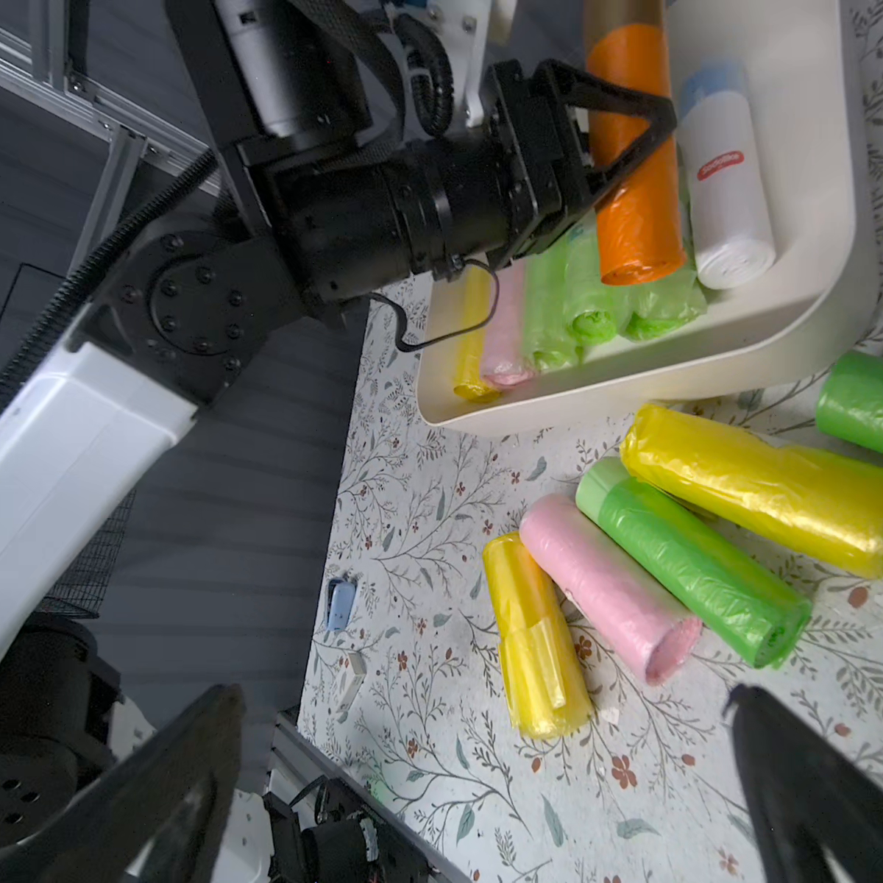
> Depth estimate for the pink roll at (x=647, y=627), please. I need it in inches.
11.2 in
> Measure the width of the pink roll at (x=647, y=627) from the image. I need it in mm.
45 mm
